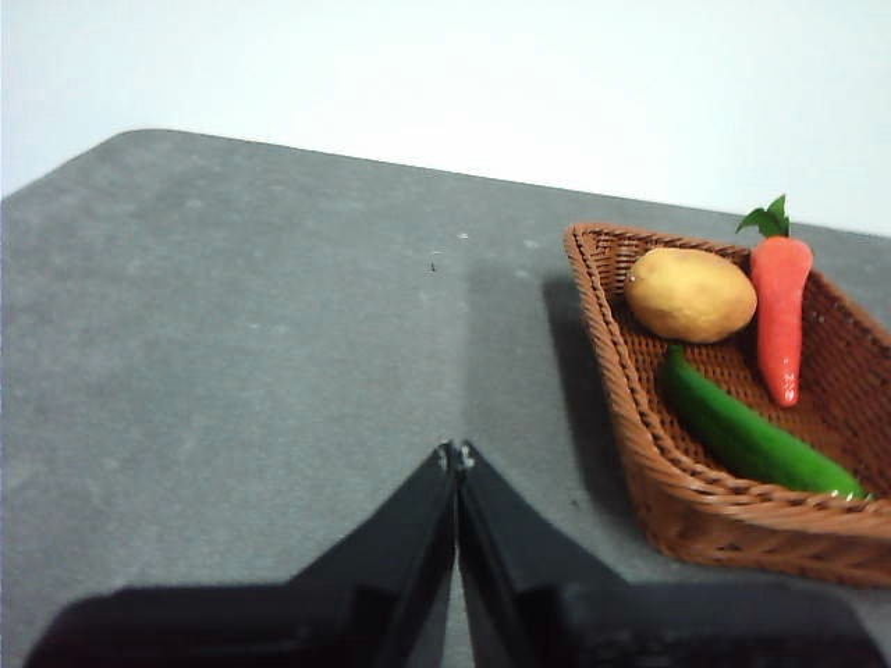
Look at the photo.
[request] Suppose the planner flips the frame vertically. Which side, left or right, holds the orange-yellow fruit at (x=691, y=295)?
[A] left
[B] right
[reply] B
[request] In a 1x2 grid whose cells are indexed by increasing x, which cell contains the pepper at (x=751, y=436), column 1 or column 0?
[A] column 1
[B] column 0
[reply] A
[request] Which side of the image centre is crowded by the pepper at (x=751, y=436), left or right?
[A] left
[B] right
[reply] B
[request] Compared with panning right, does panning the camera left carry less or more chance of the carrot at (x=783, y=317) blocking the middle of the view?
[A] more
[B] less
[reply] B
